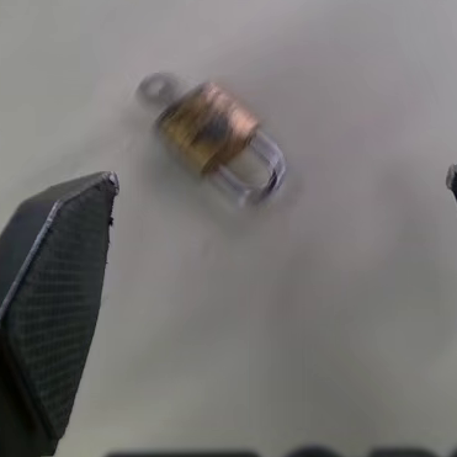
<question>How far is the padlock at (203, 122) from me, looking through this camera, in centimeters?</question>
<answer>14.8</answer>
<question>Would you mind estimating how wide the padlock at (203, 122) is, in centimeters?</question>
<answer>2.5</answer>
